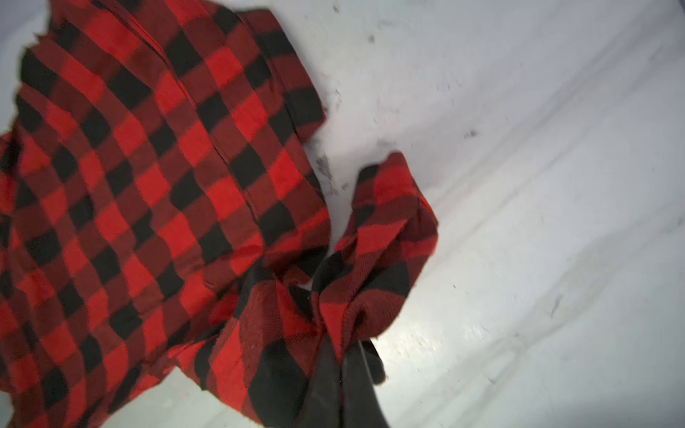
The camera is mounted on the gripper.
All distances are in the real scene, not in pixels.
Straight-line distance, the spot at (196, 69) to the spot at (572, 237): 42.1cm.
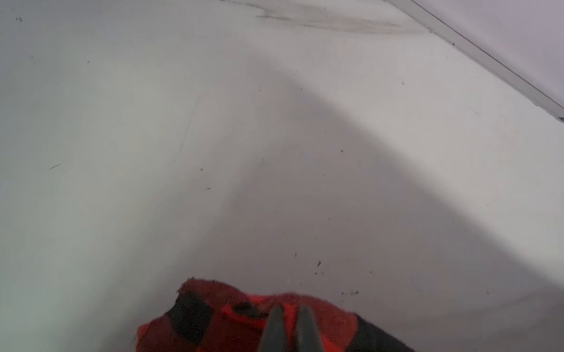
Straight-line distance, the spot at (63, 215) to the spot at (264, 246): 13.1cm.
